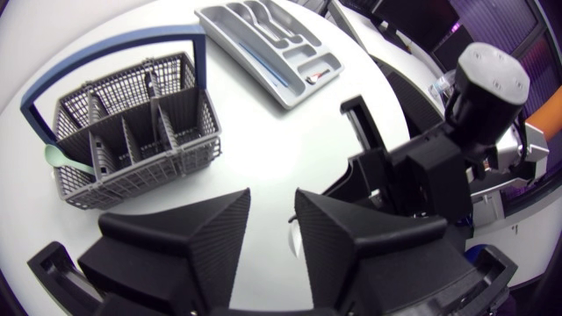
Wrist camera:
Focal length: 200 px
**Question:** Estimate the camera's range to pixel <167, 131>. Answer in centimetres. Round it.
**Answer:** Estimated at 20 centimetres.

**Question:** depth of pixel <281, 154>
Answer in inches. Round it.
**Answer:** Estimated at 15 inches.

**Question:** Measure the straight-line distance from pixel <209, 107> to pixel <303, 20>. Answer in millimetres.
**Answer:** It comes to 623 millimetres.

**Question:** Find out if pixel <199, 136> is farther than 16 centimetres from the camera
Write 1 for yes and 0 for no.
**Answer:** 1

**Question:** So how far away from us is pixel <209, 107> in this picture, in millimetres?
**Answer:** Its depth is about 230 millimetres.

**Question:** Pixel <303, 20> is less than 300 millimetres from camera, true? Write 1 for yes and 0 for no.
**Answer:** 0

